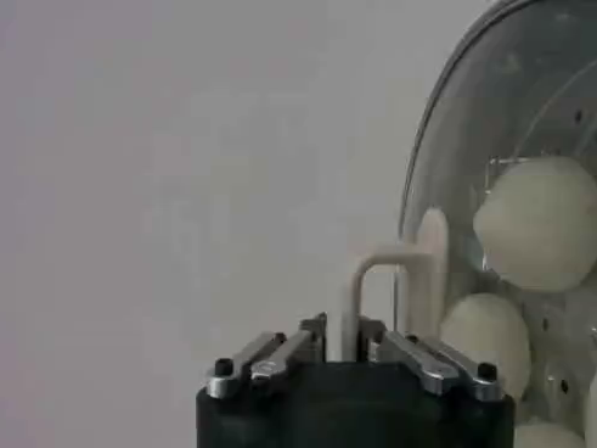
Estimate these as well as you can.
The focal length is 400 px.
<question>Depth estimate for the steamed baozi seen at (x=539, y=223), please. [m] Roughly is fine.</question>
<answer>~0.20 m.</answer>
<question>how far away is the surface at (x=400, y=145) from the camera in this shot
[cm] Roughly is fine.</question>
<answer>~50 cm.</answer>
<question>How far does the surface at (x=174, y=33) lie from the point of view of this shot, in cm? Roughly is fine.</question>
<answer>~49 cm.</answer>
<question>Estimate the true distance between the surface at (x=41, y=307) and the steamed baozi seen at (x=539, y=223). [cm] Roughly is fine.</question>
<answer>~59 cm.</answer>
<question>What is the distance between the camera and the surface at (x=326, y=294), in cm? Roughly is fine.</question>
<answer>~54 cm.</answer>
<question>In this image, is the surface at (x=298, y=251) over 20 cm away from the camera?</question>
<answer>Yes.</answer>
